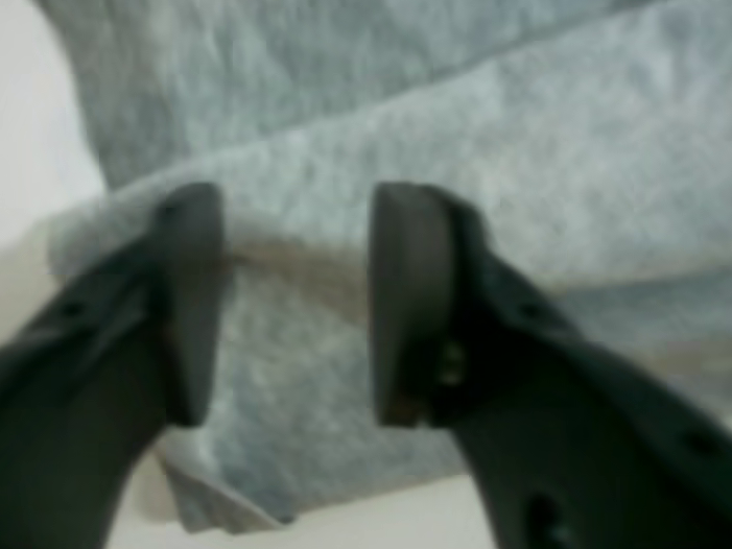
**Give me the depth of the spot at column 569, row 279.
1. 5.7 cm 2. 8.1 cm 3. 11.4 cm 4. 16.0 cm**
4. 16.0 cm

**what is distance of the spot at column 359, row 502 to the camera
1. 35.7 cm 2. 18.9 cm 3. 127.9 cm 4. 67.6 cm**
2. 18.9 cm

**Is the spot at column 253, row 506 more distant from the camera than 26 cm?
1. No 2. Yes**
1. No

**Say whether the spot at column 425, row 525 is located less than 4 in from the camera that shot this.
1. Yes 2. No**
2. No

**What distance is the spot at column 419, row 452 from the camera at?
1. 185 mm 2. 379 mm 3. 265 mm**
1. 185 mm

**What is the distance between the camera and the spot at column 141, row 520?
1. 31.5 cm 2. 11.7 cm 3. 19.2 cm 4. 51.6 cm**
3. 19.2 cm

